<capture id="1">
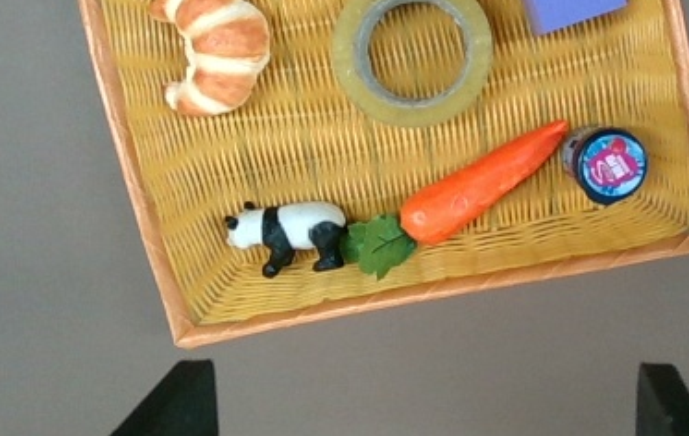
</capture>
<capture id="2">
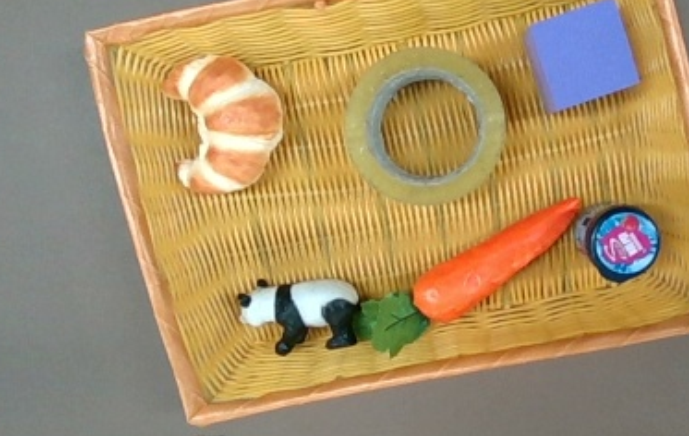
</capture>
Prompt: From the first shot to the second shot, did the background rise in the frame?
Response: no

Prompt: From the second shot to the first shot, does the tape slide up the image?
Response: yes

